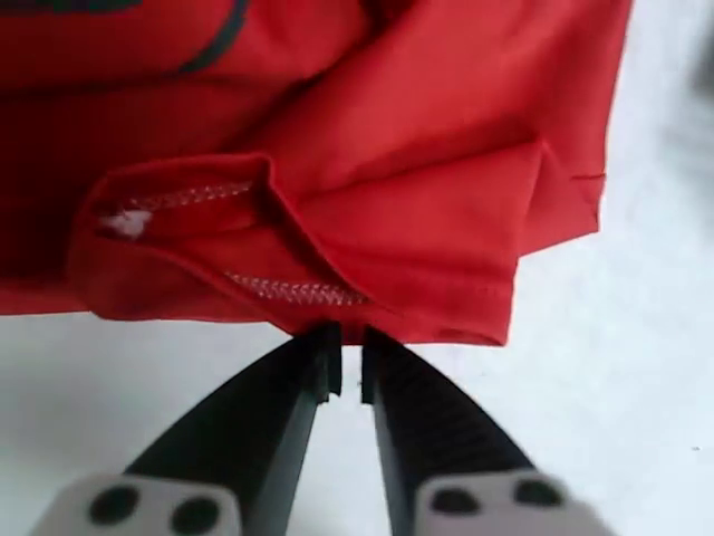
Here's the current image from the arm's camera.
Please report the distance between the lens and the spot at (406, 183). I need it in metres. ~0.123 m
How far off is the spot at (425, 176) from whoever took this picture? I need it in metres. ~0.122 m
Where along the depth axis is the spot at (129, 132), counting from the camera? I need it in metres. ~0.122 m
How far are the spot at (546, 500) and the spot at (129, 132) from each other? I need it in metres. ~0.117 m
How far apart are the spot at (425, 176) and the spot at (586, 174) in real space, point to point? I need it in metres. ~0.040 m
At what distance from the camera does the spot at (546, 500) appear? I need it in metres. ~0.074 m
